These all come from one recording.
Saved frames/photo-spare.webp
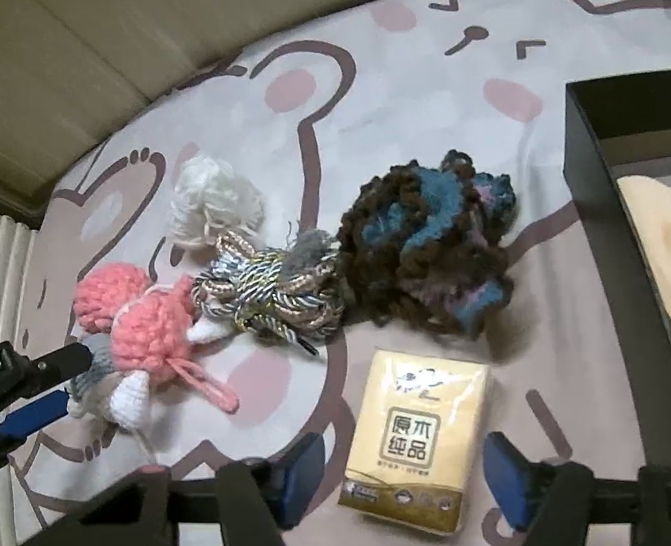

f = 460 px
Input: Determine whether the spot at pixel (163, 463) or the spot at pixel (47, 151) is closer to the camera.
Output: the spot at pixel (163, 463)
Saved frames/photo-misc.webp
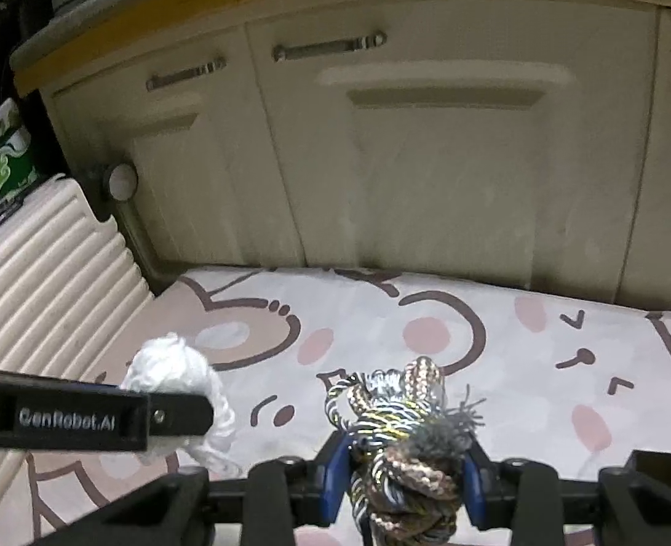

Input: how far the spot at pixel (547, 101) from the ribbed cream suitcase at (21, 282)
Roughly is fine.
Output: roughly 54 cm
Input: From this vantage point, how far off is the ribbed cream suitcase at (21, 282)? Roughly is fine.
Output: roughly 41 cm
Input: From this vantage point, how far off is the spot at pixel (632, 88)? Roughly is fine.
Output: roughly 28 cm
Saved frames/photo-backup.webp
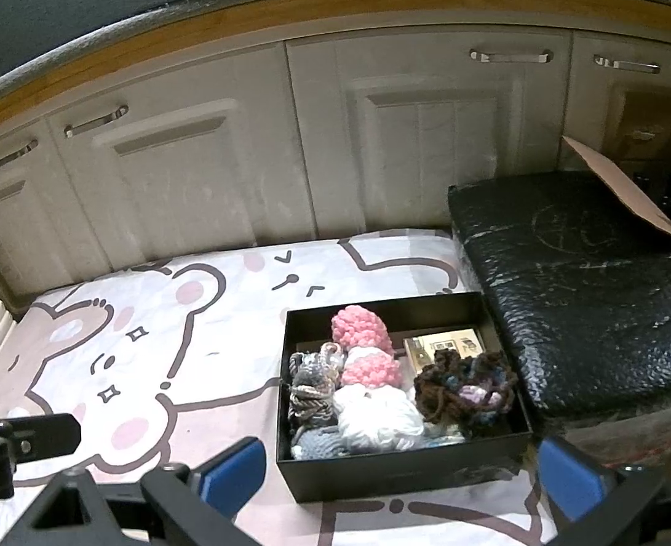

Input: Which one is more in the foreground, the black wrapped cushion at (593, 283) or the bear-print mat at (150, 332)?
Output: the black wrapped cushion
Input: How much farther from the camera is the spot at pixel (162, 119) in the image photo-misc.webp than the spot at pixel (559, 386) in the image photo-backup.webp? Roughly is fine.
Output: 16 cm
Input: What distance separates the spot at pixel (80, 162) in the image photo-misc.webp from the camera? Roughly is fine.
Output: roughly 59 cm
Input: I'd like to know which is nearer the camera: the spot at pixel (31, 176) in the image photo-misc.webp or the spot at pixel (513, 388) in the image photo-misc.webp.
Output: the spot at pixel (513, 388) in the image photo-misc.webp
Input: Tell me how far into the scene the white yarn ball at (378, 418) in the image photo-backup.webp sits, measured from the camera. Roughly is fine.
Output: roughly 33 cm
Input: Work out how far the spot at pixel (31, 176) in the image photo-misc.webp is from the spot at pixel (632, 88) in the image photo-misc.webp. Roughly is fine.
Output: roughly 79 cm
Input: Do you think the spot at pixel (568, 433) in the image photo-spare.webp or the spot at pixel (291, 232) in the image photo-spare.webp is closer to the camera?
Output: the spot at pixel (568, 433) in the image photo-spare.webp
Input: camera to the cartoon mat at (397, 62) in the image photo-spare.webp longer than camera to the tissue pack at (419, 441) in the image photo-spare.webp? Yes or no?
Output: yes
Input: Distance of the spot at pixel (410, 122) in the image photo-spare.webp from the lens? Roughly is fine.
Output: roughly 28 cm
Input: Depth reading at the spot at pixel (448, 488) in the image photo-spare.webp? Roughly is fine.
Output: roughly 16 cm
